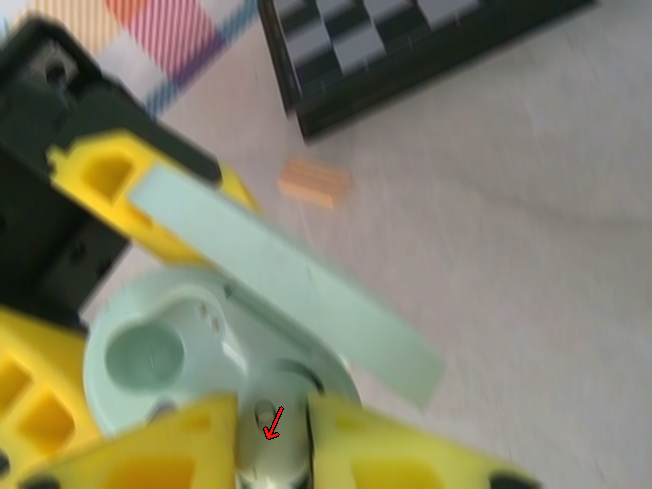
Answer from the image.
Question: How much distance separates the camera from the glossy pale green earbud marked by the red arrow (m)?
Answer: ~0.093 m.

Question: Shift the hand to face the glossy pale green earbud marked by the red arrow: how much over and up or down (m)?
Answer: Left 0.001 m; down 0.003 m.

